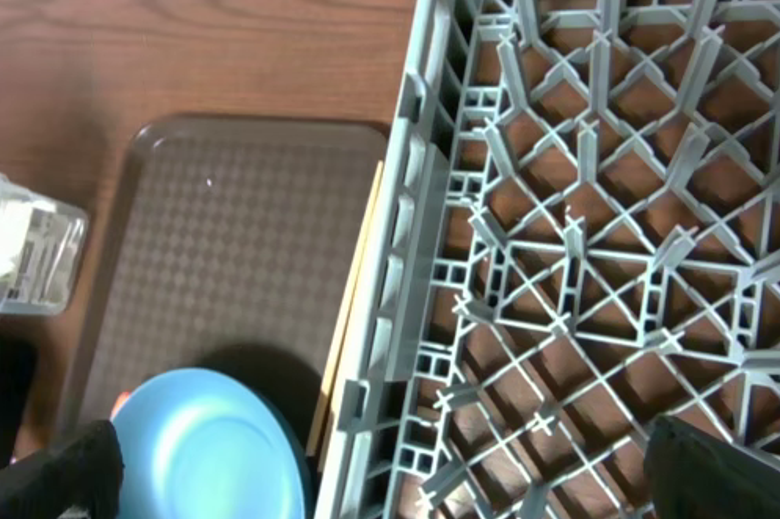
gap fingertips the plate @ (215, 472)	377 millimetres.
